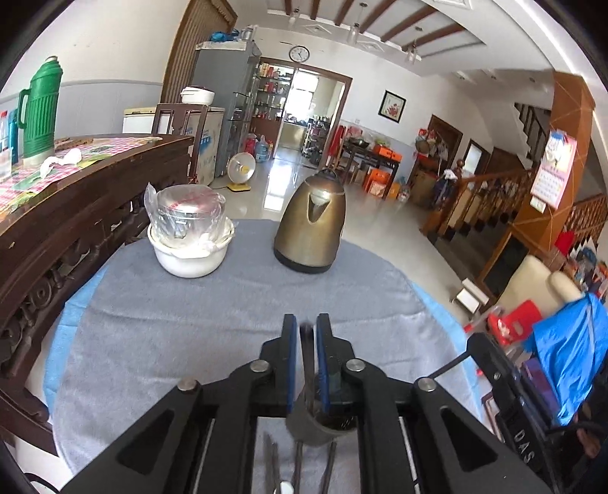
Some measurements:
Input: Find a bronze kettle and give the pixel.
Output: (310, 224)
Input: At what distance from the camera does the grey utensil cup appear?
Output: 19.2 centimetres
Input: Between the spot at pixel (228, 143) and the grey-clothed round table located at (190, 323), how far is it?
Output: 269.7 centimetres
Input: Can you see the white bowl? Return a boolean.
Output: True
